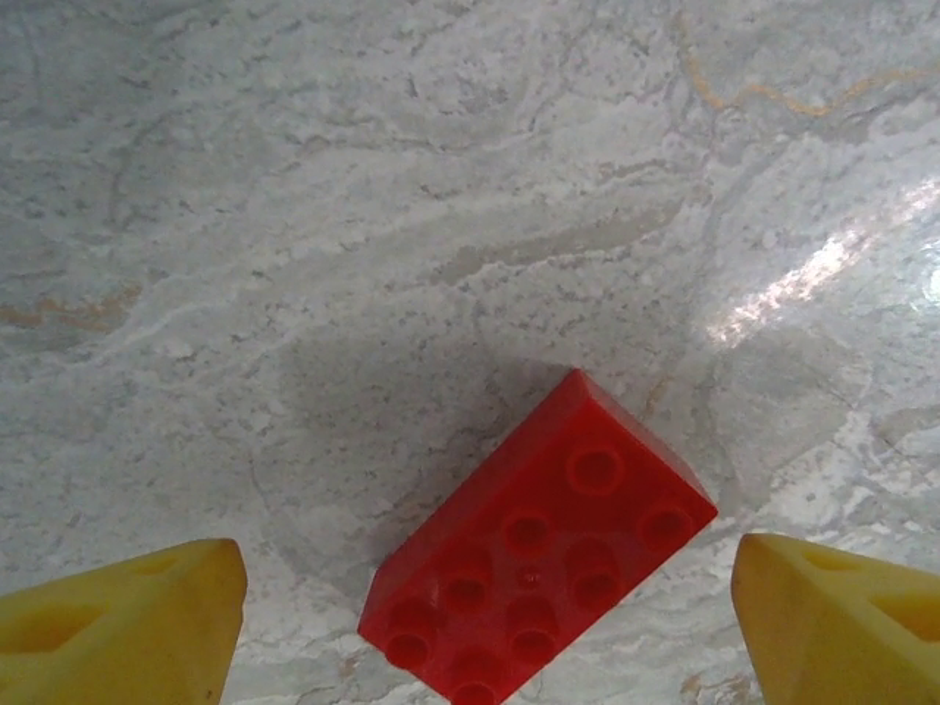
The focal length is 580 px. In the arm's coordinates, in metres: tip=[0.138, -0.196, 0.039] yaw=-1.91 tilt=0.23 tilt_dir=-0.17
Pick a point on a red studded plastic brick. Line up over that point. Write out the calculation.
Red studded plastic brick: at (542, 544)
Spot straight below the gripper: (487, 539)
Error right in the image: about 0.009 m
Error up in the image: about 0.000 m
Image right, in the arm's axes = (cos(yaw), sin(yaw)) = (cos(-1.91), sin(-1.91)) = (-0.333, -0.943)
Image up, in the arm's axes = (-sin(yaw), cos(yaw)) = (0.943, -0.333)
Move = error right * image right + error up * image up = 0.009 * (-0.333, -0.943) + 0.000 * (0.943, -0.333) = (-0.003, -0.008) m
New position = tip + move = (0.138, -0.196) + (-0.003, -0.008) = (0.135, -0.204) m
Distance to move = sqrt((-0.003)^2 + (-0.008)^2) = 0.009 m
Lined up to begin with (within 0.02 m)? 0.009 < 0.02, so yes
